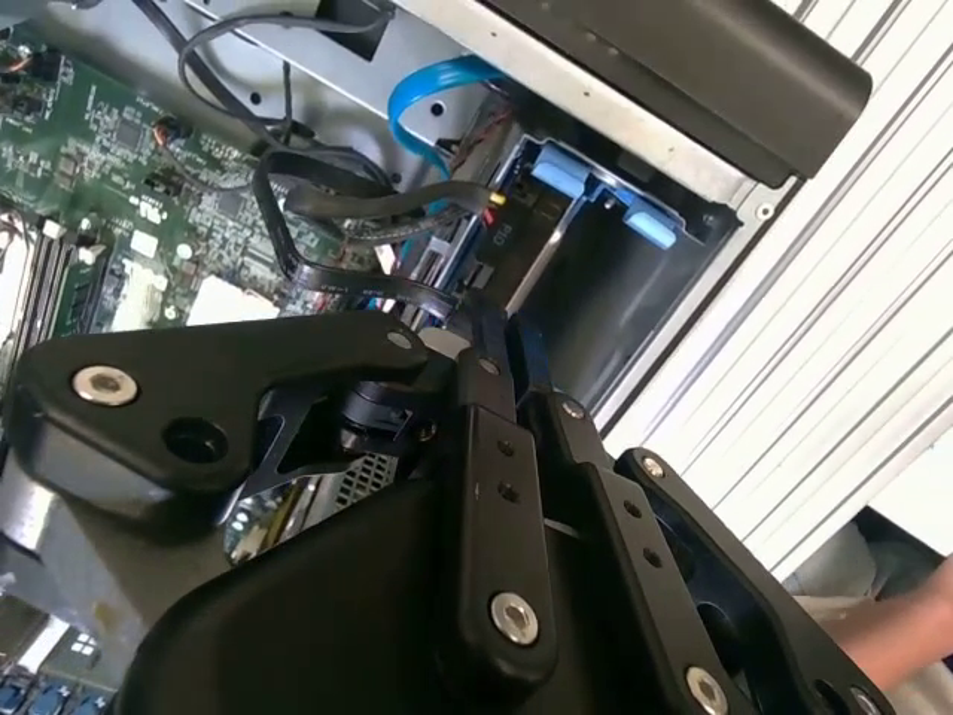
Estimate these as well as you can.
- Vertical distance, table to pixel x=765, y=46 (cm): 16.1
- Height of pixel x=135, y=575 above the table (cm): 28.9
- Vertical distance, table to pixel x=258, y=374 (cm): 25.9
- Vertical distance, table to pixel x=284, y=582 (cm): 28.8
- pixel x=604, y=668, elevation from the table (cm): 28.6
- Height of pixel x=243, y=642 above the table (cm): 29.6
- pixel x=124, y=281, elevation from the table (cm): 1.5
